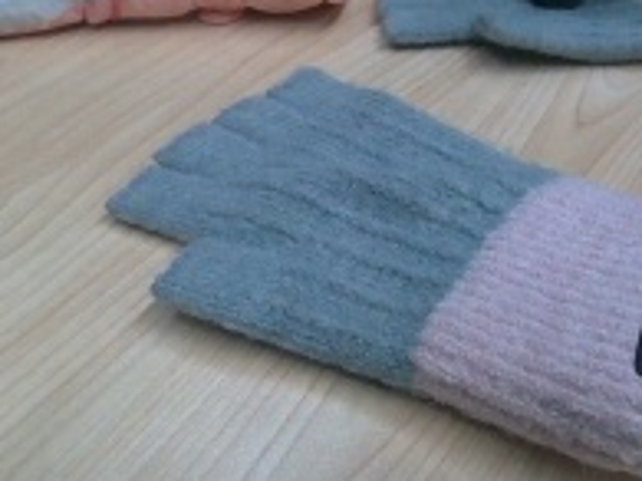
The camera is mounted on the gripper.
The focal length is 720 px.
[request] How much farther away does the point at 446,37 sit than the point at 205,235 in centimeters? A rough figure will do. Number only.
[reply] 10
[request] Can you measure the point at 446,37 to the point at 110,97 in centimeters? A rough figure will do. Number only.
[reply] 14
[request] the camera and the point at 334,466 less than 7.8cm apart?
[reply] no
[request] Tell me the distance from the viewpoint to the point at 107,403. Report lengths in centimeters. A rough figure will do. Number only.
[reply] 16
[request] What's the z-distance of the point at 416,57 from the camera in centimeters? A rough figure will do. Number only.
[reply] 29
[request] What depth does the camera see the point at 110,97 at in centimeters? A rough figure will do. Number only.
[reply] 27
